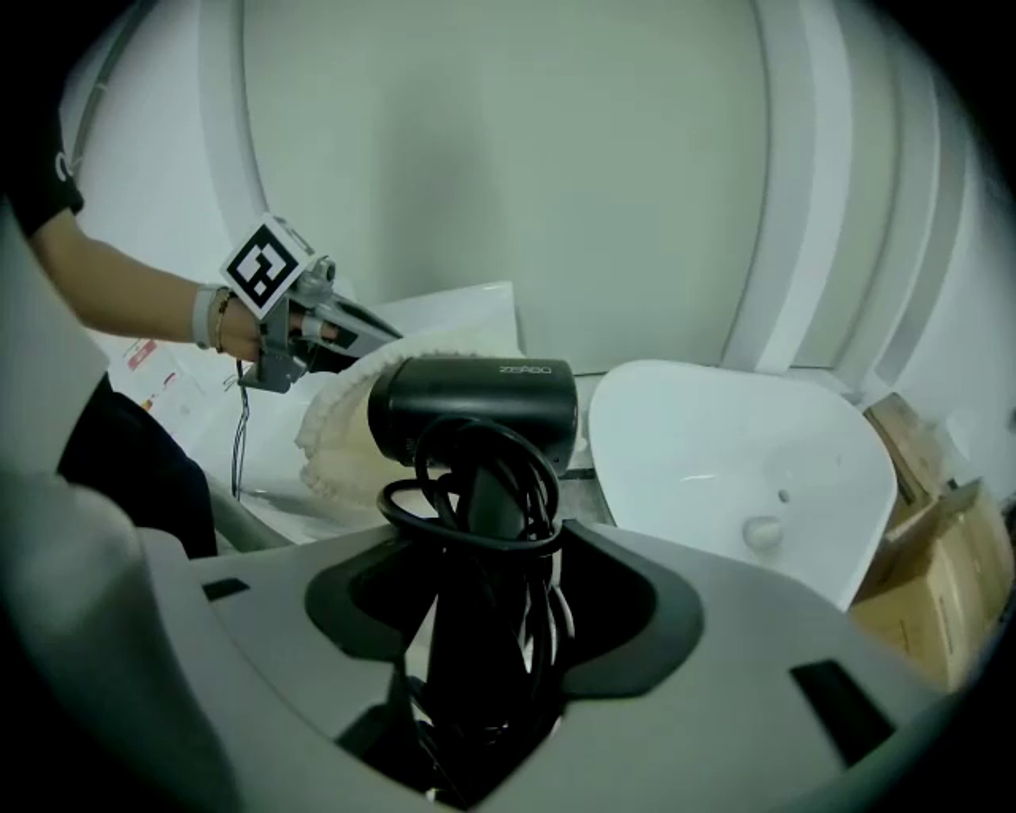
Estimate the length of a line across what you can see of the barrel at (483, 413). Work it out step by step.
Actual size: about 11.3 cm
Edge pixels: (368, 408), (576, 417)
Apparent size = sqrt((576 - 368)^2 + (417 - 408)^2) = 208 px
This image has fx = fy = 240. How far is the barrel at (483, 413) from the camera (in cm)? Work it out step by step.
Depth = focal length * actual size / apparent size = 240 * 11.3 / 208 = 13.0 cm
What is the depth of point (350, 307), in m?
0.235
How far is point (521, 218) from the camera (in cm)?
52.4
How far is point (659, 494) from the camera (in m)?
0.580
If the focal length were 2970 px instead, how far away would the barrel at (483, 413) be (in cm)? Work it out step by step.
Depth = focal length * actual size / apparent size = 2970 * 11.3 / 208 = 161.4 cm
